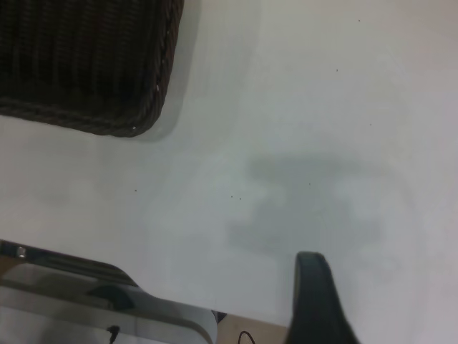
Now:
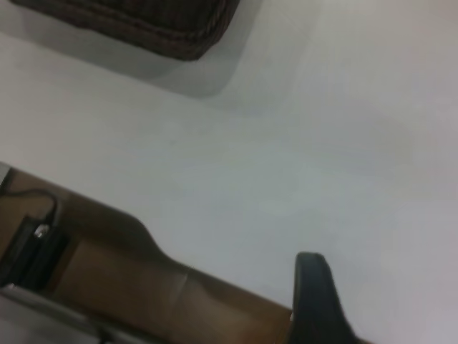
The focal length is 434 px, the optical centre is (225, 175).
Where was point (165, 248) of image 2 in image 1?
[148, 289]
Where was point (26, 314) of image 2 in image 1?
[43, 305]
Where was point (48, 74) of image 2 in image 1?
[1, 142]
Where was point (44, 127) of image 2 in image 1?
[12, 195]
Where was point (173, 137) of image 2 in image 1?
[135, 186]
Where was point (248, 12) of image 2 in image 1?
[185, 41]
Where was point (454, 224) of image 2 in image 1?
[398, 228]
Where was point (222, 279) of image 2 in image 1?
[202, 308]
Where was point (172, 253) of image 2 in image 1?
[155, 293]
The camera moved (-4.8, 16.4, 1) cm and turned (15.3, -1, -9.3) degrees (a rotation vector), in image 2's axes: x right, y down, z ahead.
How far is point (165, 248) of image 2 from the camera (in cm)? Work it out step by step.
In image 1: (148, 289)
Lens distortion: small
Without the rotation = (148, 289) rotated by (-15.3, 1, 9.3) degrees = (118, 409)
Disparity in y = 409 - 248 = 161 px
Pixels from centre = 409 - 175 = 234 px
Depth = (focal length · move down - pixels from centre · move ahead) / disparity = (434 · 16.4 - 234 · 1) / 161 = (7117.6 - 234) / 161 = 6883.6 / 161 = 42.8 cm
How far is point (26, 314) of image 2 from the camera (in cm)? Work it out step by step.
In image 1: (43, 305)
Lens distortion: small
Without the rotation = (43, 305) rotated by (-15.3, 1, 9.3) degrees = (1, 407)
Disparity in y = 407 - 314 = 93 px
Pixels from centre = 407 - 175 = 232 px
Depth = (focal length · move down - pixels from centre · move ahead) / disparity = (434 · 16.4 - 232 · 1) / 93 = (7117.6 - 232) / 93 = 6885.6 / 93 = 74.0 cm
